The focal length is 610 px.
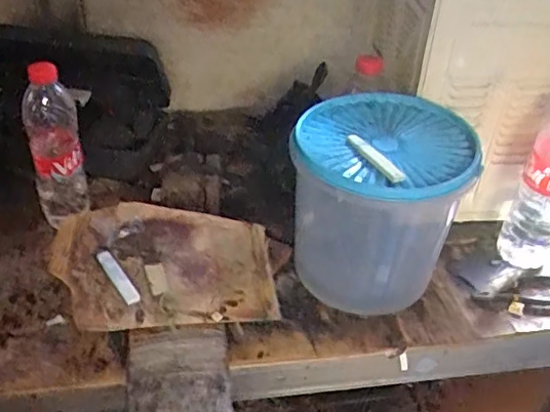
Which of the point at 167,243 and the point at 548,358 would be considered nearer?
the point at 167,243

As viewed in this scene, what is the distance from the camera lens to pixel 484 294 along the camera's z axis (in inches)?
28.81

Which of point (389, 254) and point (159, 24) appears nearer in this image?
point (389, 254)

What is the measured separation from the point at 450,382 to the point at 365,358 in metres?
1.02

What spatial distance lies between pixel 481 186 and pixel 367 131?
0.783 ft

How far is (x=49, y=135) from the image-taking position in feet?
2.34

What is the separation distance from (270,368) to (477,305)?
0.881 ft

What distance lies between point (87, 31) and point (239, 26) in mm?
275

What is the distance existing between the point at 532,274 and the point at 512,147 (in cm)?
16.4

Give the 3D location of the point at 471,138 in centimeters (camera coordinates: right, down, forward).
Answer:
(20.8, -7.1, 64.6)

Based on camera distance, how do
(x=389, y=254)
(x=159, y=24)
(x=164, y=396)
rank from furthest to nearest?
(x=159, y=24)
(x=389, y=254)
(x=164, y=396)

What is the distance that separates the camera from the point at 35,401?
640 millimetres

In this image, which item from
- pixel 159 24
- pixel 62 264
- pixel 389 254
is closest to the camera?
pixel 62 264

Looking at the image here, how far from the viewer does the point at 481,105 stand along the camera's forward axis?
0.74 m

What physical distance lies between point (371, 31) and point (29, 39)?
51.2cm

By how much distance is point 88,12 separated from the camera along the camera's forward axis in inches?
35.65

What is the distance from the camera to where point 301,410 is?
1.49 metres

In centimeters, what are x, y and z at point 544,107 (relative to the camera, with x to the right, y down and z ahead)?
(32.5, -12.0, 74.1)

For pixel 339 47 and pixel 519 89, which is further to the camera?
pixel 339 47

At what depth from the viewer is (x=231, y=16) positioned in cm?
99.9

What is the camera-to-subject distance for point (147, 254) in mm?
668

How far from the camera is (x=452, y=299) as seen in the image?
0.75 metres

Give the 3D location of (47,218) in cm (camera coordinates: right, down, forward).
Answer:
(-29.9, 1.7, 78.6)
